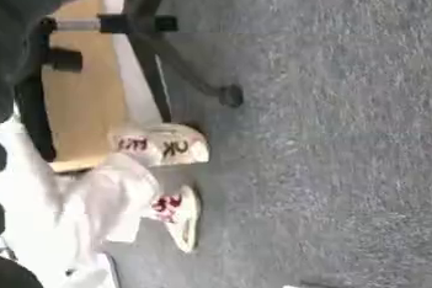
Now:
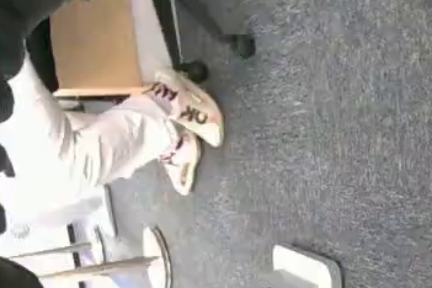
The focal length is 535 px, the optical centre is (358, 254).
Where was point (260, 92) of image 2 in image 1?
[252, 139]
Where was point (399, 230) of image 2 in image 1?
[406, 250]
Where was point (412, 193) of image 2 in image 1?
[415, 211]
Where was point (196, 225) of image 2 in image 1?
[202, 281]
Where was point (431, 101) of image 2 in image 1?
[421, 117]
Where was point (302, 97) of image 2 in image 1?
[294, 136]
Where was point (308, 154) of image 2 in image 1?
[306, 190]
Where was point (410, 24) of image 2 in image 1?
[391, 47]
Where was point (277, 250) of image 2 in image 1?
out of view
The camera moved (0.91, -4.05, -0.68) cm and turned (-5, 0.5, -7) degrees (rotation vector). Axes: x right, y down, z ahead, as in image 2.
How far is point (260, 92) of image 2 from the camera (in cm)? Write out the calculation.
Match in image 1: (252, 139)
Lens distortion: small
With the camera's turn undone = (252, 139) rotated by (5, -0.5, 7) degrees = (263, 76)
Disparity in y = 76 - 92 = -16 px
Pixels from centre = 76 - 254 = -178 px
Depth = (focal length × move down - pixels from centre × move ahead) / disparity = (535 × (-4.05) - (-178) × (-0.68)) / (-16) = (-2166.75 - 121.04) / (-16) = -2287.79 / (-16) = 143.0 cm
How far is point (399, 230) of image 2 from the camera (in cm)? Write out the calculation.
Match in image 1: (406, 250)
Lens distortion: small
With the camera's turn undone = (406, 250) rotated by (5, -0.5, 7) degrees = (404, 209)
Disparity in y = 209 - 230 = -21 px
Pixels from centre = 209 - 254 = -45 px
Depth = (focal length × move down - pixels from centre × move ahead) / disparity = (535 × (-4.05) - (-45) × (-0.68)) / (-21) = (-2166.75 - 30.6) / (-21) = -2197.35 / (-21) = 104.6 cm
